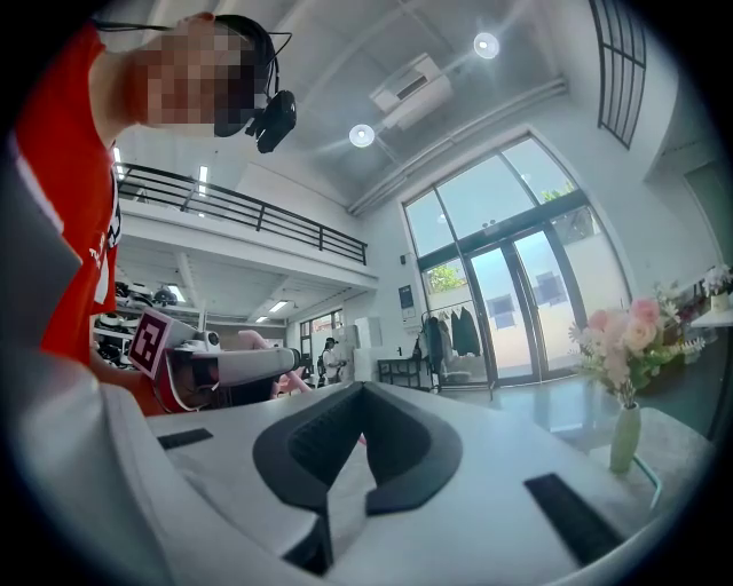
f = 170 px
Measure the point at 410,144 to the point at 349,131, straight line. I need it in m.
Straight line: 1.591 metres.
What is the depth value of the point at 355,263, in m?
That's 3.852 metres.
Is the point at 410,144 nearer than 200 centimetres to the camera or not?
No
